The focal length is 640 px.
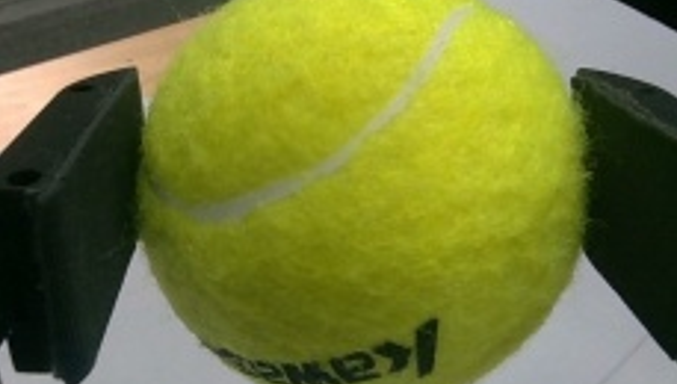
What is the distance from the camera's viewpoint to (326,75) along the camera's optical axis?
8.1cm

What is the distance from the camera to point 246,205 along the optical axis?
0.278 feet

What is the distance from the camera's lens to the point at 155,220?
9.7 centimetres

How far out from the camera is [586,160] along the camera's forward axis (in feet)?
0.335

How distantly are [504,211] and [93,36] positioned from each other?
5.590 feet

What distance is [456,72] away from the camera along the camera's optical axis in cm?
8.3

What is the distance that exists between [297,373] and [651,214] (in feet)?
0.179

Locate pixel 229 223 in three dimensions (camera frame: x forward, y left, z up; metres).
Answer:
(0.086, 0.015, -0.004)

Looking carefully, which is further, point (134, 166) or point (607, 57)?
point (607, 57)

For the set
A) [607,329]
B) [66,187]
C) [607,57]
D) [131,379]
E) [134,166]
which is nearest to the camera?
[66,187]

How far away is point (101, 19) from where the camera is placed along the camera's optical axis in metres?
1.673

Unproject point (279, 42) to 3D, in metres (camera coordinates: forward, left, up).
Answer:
(0.085, 0.008, 0.020)

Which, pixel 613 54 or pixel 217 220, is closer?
pixel 217 220

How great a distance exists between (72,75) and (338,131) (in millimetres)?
430

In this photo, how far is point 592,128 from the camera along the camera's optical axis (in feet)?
0.337

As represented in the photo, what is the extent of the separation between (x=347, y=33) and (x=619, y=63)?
1.670 ft

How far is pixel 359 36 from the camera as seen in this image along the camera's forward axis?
0.272 feet

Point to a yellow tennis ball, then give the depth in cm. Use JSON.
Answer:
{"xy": [362, 178], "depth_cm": 8.0}
